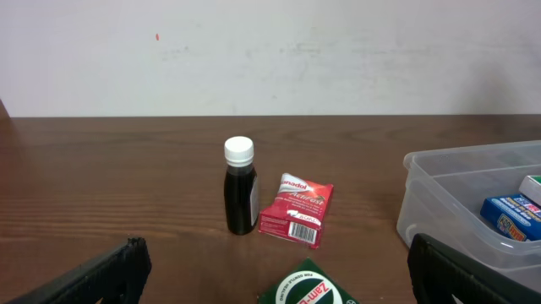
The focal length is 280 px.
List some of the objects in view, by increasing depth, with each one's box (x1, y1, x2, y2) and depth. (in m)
- clear plastic bin: [397, 141, 541, 292]; 0.236 m
- dark bottle: [224, 137, 259, 235]; 0.286 m
- blue box: [480, 194, 541, 242]; 0.301 m

